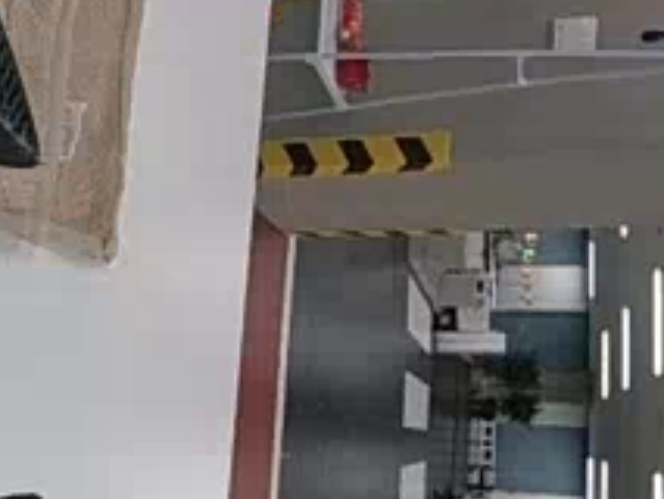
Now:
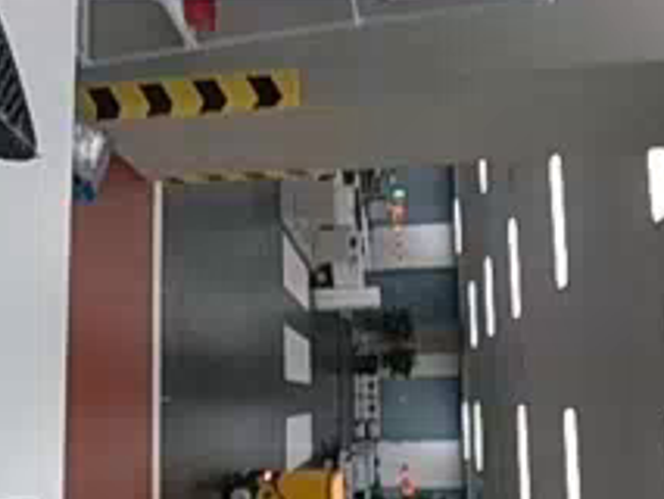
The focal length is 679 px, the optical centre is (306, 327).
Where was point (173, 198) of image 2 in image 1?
[304, 247]
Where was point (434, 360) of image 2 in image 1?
[559, 409]
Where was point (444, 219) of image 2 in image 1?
[577, 262]
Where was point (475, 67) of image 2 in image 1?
[653, 133]
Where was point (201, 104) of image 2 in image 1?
[345, 165]
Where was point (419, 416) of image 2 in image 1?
[538, 466]
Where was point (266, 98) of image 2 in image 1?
[415, 160]
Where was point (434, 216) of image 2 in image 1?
[567, 258]
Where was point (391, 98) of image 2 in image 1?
[551, 163]
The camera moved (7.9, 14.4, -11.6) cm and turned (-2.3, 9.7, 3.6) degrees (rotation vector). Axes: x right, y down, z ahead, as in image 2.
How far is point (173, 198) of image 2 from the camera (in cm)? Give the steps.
Same point in image 1: (304, 247)
Lens distortion: small
With the camera's turn undone = (304, 247) rotated by (2.3, -9.7, -3.6) degrees = (182, 222)
Shift in y = 222 - 198 = 24 px
Pixels from centre = 222 - 327 = -105 px
Depth = (focal length · move down - pixels from centre · move ahead) / shift = (679 · 14.4 - (-105) · (-11.6)) / 24 = (9777.6 - 1218) / 24 = 8559.6 / 24 = 356.7 cm
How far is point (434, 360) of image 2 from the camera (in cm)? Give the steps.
Same point in image 1: (559, 409)
Lens distortion: small
With the camera's turn undone = (559, 409) rotated by (2.3, -9.7, -3.6) degrees = (438, 367)
Shift in y = 367 - 360 = 7 px, too small to triangulate
Estimated depth ≈ 1319.3 cm
